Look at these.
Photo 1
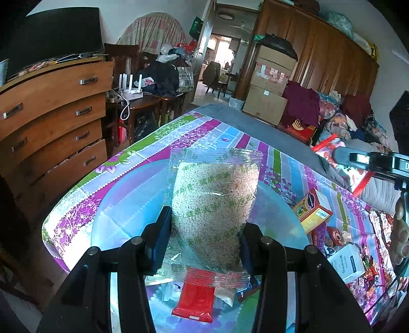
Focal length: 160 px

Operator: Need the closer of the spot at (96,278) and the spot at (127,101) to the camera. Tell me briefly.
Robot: That's the spot at (96,278).
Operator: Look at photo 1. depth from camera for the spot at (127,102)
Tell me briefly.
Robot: The depth is 1.012 m.
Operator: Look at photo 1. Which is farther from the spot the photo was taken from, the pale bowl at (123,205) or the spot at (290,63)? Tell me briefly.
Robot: The more distant is the spot at (290,63).
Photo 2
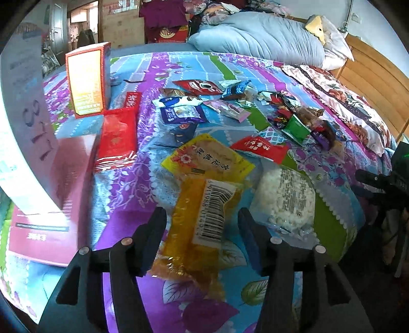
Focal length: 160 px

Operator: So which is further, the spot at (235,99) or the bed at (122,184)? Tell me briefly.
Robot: Looks like the spot at (235,99).
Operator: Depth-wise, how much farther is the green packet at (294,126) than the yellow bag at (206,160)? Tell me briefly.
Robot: Roughly 0.082 m.
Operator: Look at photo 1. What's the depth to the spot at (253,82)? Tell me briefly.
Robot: Somewhere near 1.480 m.
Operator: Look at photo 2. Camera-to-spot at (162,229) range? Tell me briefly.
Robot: 0.096 m from the camera.
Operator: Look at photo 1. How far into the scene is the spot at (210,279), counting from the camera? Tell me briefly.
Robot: Depth: 0.096 m.
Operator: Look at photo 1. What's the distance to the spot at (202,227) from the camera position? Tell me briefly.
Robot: Estimated at 0.101 m.
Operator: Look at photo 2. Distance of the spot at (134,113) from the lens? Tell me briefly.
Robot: Roughly 0.224 m from the viewpoint.
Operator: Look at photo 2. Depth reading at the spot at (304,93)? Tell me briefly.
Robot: Approximately 0.499 m.
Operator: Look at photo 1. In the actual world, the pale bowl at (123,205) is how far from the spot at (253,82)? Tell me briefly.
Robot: My estimate is 1.729 m.
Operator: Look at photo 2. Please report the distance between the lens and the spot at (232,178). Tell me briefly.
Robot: The spot at (232,178) sits about 0.172 m away.
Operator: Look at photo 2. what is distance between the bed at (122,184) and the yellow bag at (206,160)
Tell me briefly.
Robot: They're about 0.100 m apart.
